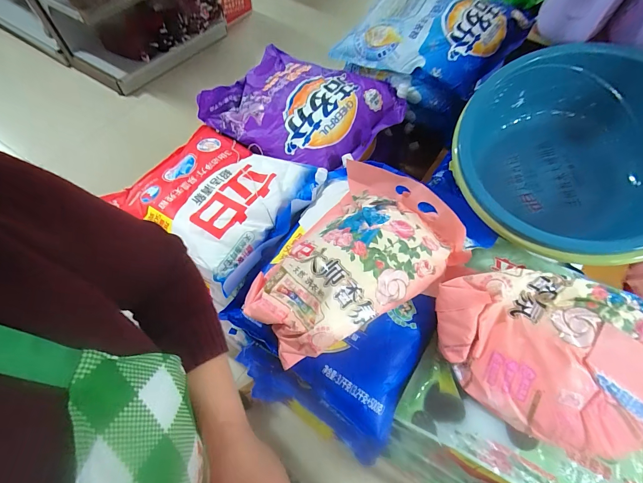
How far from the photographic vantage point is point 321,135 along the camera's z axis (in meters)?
0.755

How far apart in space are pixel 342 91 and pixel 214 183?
39.6 cm

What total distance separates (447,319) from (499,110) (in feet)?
1.526

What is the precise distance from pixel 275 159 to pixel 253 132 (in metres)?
0.102

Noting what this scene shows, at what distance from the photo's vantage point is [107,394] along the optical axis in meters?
0.181

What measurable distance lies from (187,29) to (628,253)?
2.511 metres

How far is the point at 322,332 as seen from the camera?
42.9cm

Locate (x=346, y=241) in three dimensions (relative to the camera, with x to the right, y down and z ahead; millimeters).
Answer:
(37, 0, 467)

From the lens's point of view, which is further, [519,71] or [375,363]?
[519,71]

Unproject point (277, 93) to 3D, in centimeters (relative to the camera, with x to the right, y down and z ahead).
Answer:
(-11.5, -38.6, 82.8)

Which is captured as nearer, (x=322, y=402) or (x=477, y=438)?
(x=477, y=438)

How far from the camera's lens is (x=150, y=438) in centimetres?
19.5

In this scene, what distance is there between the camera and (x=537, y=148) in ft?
2.211

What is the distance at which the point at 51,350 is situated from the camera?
0.159 m

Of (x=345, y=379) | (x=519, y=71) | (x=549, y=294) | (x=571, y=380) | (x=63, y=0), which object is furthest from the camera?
(x=63, y=0)

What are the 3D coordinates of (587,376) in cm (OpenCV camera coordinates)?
(32.3, 16.4, 38.4)

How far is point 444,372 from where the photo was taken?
0.502 meters

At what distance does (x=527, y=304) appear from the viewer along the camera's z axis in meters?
0.441

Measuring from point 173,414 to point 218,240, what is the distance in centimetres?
45.4

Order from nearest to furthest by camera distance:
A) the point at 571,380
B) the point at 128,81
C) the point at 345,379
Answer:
the point at 571,380, the point at 345,379, the point at 128,81

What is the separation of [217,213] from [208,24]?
6.461ft

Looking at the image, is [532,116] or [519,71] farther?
[532,116]

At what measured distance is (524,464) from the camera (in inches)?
17.11
